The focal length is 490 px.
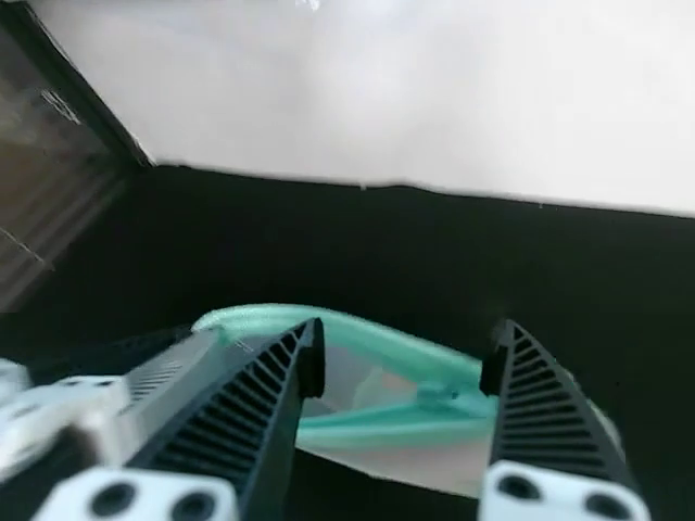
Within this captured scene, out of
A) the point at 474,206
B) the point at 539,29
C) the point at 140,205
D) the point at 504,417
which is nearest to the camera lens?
the point at 504,417

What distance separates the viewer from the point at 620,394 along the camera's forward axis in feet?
1.076

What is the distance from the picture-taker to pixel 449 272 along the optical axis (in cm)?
42.5

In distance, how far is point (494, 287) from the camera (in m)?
0.404

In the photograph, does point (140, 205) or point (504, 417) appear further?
point (140, 205)

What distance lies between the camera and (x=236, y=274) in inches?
19.64

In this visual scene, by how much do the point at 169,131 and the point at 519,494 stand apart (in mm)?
576

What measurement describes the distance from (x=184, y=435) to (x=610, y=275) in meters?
0.367

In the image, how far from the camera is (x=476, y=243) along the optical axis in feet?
1.427

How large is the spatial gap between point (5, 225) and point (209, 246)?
236 mm

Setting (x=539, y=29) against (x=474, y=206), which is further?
(x=474, y=206)

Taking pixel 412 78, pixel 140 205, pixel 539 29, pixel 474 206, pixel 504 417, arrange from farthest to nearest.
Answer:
pixel 140 205 > pixel 474 206 > pixel 412 78 > pixel 539 29 > pixel 504 417

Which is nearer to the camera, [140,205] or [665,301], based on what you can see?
[665,301]

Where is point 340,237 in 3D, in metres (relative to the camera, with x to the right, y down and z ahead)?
(-0.019, -0.023, 0.487)

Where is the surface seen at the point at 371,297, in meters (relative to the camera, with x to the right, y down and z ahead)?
(0.011, 0.033, 0.433)

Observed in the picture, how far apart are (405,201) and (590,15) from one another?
0.243 m

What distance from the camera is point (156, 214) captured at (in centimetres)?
59.8

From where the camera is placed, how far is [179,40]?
0.421 m

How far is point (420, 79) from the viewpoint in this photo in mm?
358

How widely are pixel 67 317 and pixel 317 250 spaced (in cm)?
28.7

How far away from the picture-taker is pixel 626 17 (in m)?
0.269

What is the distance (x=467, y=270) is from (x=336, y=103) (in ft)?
0.596

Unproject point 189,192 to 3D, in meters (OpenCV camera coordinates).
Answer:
(-0.210, -0.084, 0.605)
